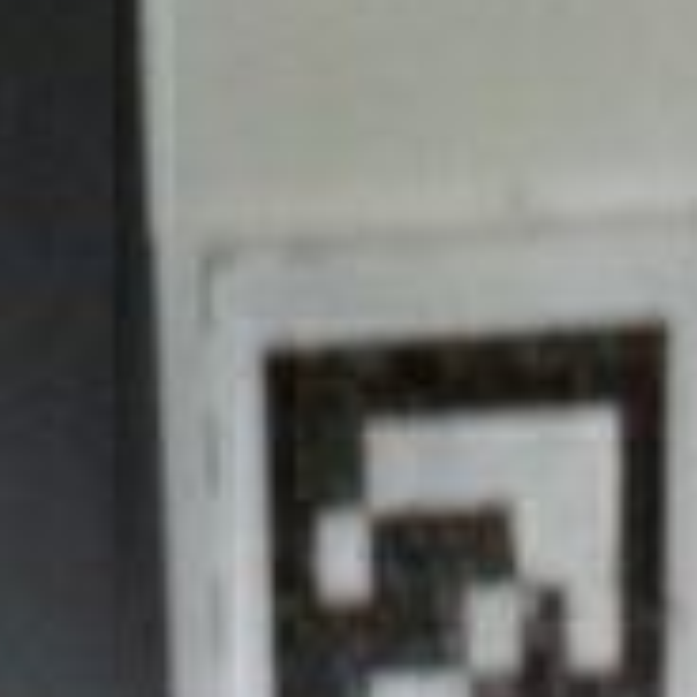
**Question:** Estimate the camera's range to pixel (109, 632).
Options: 98 millimeters | 168 millimeters
**Answer:** 98 millimeters

**Question:** Along the viewing direction, how far away is pixel (34, 140)?
Options: 151 millimeters | 91 millimeters
**Answer:** 91 millimeters

**Question:** What's the depth to pixel (102, 193)?
Options: 92 millimeters | 54 millimeters | 32 millimeters | 18 millimeters
**Answer:** 92 millimeters

**Question:** Distance of pixel (79, 375) from the lens?
Options: 50 millimeters | 26 millimeters | 94 millimeters
**Answer:** 94 millimeters

**Question:** What depth would a depth sensor at the camera report for pixel (140, 329)?
Options: 160 millimeters | 93 millimeters
**Answer:** 93 millimeters

